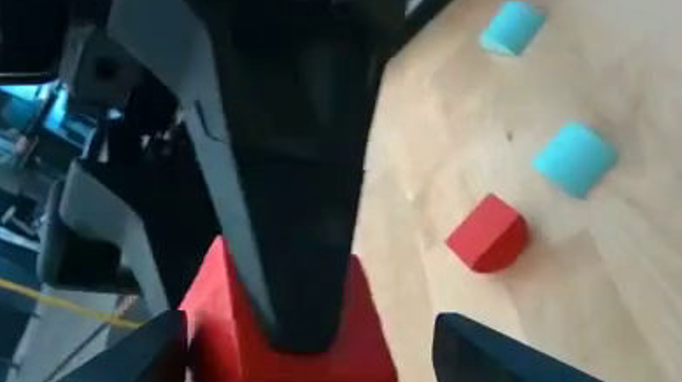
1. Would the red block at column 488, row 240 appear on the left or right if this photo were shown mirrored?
left
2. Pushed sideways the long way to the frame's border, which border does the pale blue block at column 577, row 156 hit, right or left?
left
